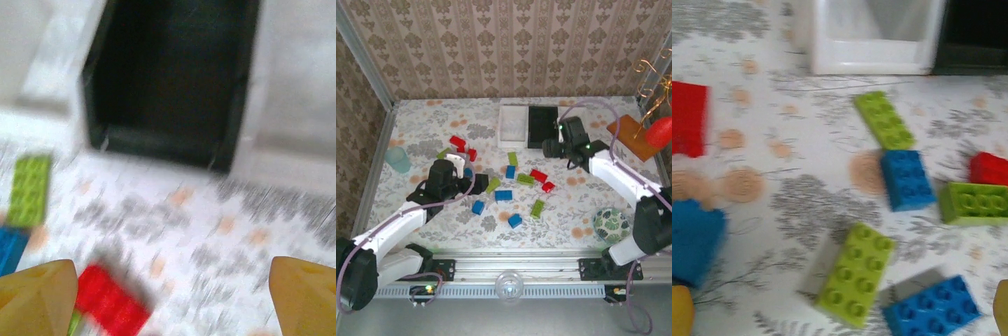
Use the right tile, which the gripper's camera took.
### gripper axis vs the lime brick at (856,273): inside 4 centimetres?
no

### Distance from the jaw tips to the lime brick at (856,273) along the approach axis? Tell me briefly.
8.5 centimetres.

